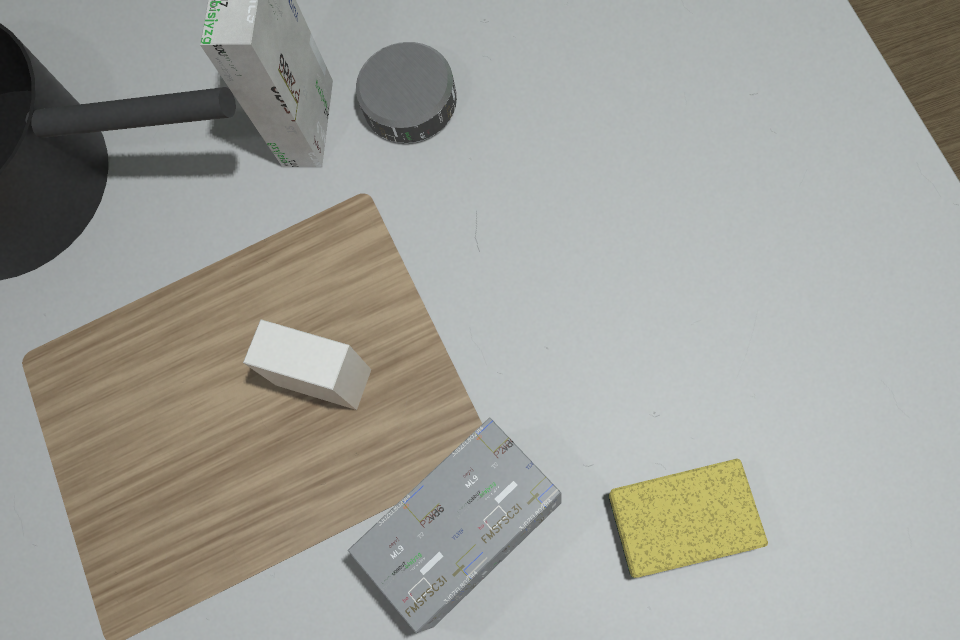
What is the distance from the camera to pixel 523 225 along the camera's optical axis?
698 millimetres

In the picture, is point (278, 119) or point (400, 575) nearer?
point (400, 575)

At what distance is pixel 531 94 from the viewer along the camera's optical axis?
0.735 m

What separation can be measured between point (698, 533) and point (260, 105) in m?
0.455

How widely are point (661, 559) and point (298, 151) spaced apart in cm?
43.9

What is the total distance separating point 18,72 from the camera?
2.474 ft

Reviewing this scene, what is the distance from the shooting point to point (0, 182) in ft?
2.069

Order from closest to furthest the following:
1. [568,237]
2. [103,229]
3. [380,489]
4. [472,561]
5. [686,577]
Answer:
[472,561] < [686,577] < [380,489] < [568,237] < [103,229]

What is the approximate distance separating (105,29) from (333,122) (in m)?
0.259

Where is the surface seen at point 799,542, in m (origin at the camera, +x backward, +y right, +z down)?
(-0.602, 0.232, 0.162)

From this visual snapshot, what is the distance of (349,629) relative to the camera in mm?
613

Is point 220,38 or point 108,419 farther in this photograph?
point 108,419

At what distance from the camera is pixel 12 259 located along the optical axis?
0.702 m

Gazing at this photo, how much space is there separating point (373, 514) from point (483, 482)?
120 mm

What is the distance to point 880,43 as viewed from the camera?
149.7cm

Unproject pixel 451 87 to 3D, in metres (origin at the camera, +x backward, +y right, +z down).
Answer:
(-0.708, -0.024, -0.199)

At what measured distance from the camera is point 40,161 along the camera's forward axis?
0.658 m
